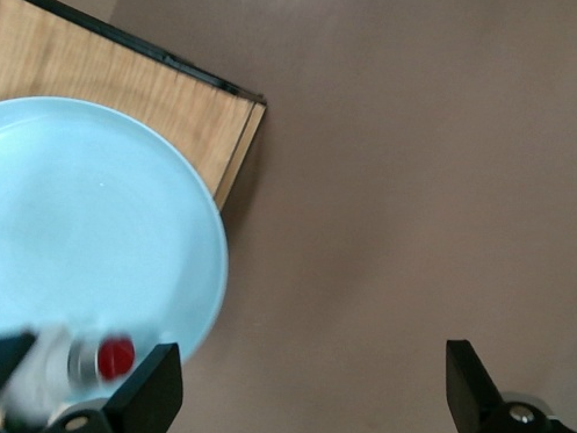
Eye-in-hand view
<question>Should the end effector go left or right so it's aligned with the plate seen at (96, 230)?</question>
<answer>Left</answer>
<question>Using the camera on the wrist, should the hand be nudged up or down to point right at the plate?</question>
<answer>Up</answer>
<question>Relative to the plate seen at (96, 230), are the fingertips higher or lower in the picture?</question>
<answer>Lower</answer>
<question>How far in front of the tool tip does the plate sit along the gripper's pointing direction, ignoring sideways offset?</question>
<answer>11.3 centimetres</answer>
